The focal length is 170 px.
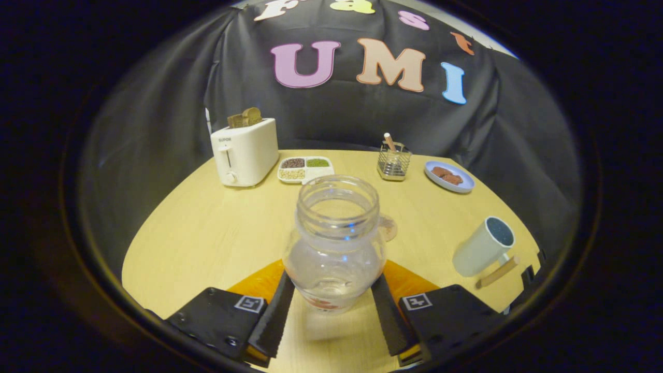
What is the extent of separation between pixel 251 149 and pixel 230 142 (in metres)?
0.06

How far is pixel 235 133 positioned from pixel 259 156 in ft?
0.31

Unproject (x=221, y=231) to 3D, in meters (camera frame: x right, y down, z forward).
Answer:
(-0.225, 0.086, 0.270)

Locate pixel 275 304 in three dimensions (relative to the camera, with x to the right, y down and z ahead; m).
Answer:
(-0.035, 0.073, 0.072)

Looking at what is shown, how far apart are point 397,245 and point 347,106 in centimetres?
66.6

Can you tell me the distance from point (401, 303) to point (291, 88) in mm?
803

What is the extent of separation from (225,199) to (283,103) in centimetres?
53.6

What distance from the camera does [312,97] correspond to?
2.015ft

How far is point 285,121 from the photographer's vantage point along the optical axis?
2.201ft

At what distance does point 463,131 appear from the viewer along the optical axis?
2.470 feet

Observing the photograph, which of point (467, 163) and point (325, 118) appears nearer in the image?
point (325, 118)

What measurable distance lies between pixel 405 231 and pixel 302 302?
23.1 cm

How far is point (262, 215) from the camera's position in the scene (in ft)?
1.05

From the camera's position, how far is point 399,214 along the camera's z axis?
342mm

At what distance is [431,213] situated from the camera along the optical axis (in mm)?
349

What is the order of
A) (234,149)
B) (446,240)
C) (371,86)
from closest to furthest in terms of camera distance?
(446,240) → (234,149) → (371,86)

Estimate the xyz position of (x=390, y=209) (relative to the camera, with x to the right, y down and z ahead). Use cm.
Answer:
(11.7, 4.1, 35.4)

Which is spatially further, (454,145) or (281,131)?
(454,145)

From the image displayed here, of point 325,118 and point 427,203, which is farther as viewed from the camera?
point 325,118

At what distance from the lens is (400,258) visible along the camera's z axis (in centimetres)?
24.7

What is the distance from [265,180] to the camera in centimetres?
43.2

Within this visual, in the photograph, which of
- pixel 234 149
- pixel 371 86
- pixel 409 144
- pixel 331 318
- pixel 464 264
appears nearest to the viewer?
pixel 331 318

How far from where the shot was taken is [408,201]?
382 millimetres
